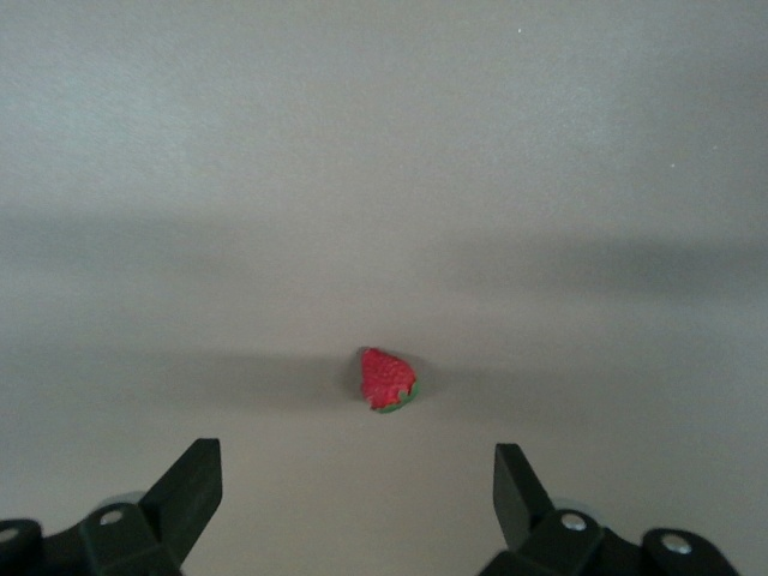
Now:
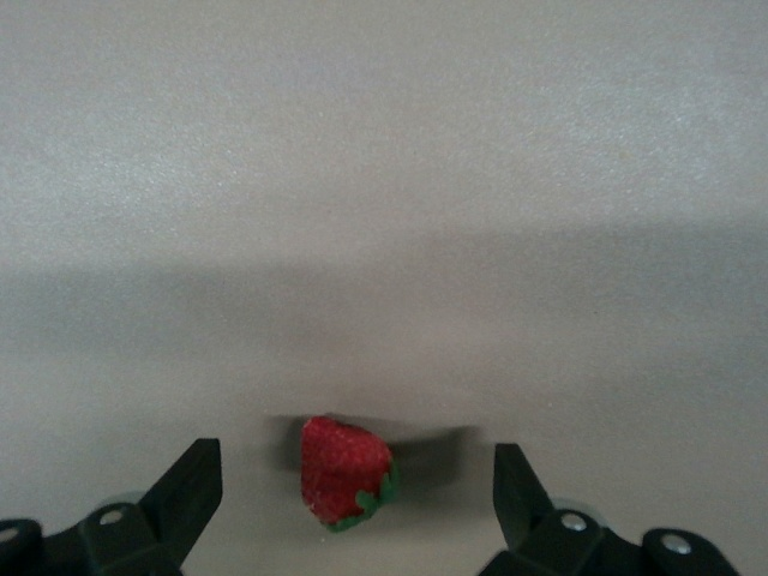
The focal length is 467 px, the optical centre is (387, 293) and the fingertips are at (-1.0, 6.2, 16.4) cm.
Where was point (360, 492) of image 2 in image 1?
[397, 393]
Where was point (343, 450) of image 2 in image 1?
[388, 368]
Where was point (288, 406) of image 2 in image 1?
[344, 339]
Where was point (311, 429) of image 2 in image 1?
[365, 355]
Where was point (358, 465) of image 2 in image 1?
[397, 377]
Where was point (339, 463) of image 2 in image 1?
[385, 375]
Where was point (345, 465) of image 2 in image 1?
[389, 376]
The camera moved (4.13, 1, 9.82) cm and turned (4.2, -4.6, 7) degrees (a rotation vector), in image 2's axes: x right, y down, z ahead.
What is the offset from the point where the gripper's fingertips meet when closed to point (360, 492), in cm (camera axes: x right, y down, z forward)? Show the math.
In image 1: (397, 393)
Lens distortion: small
Without the rotation = (397, 393) rotated by (-4.2, 4.6, -7) degrees = (450, 426)
Parallax in x = 450 - 360 = 90 px
Pixels from centre = 450 - 387 = 63 px
Depth = (focal length × move right - pixels from centre × move ahead) / parallax = (467 × 4.13 - 63 × 9.82) / 90 = (1928.71 - 618.66) / 90 = 1310.05 / 90 = 14.6 cm
Right of the camera = (x - centre x) × depth / focal length = (360 - 387) × 14.6 / 467 = -0.8 cm
Down from the camera = (y - centre y) × depth / focal length = (492 - 293) × 14.6 / 467 = 6.2 cm
From the fingertips = (right, down, depth) - fingertips = (-0.8, 6.2, 14.6) - (-1.0, 6.2, 16.4) = (0.2, 0.0, -1.8) cm
Between the fingers? yes
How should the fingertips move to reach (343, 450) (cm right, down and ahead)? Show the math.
In image 1: (388, 368)
Lens distortion: small
Without the rotation = (388, 368) rotated by (-4.2, 4.6, -7) degrees = (437, 401)
Parallax in x = 437 - 343 = 94 px
Pixels from centre = 437 - 387 = 50 px
Depth = (focal length × move right - pixels from centre × move ahead) / parallax = (467 × 4.13 - 50 × 9.82) / 94 = (1928.71 - 491) / 94 = 1437.71 / 94 = 15.3 cm
Right of the camera = (x - centre x) × depth / focal length = (343 - 387) × 15.3 / 467 = -1.4 cm
Down from the camera = (y - centre y) × depth / focal length = (450 - 293) × 15.3 / 467 = 5.1 cm
From the fingertips = (right, down, depth) - fingertips = (-1.4, 5.1, 15.3) - (-1.0, 6.2, 16.4) = (-0.4, -1.1, -1.1) cm
Between the fingers? maybe
